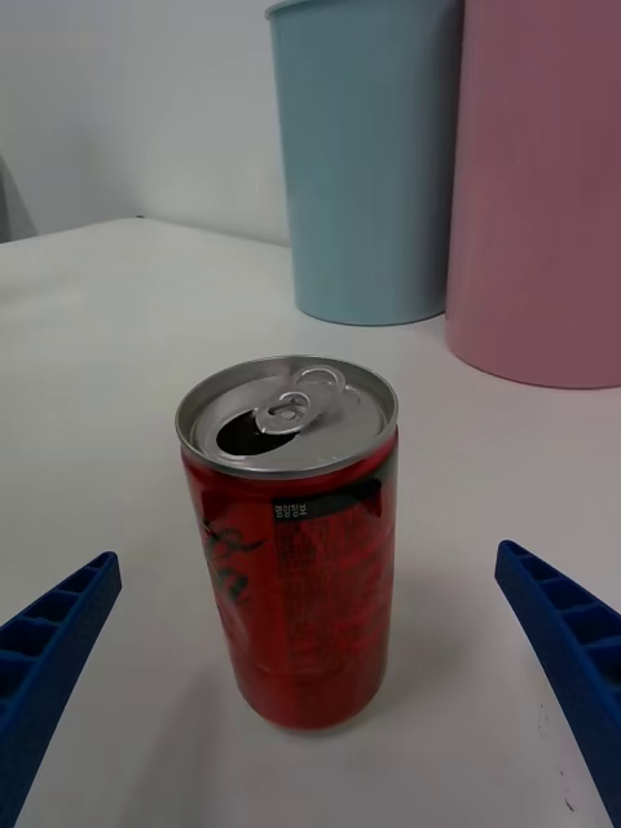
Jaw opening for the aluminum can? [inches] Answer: 2
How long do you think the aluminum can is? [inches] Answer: 4
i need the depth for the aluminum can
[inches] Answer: 4
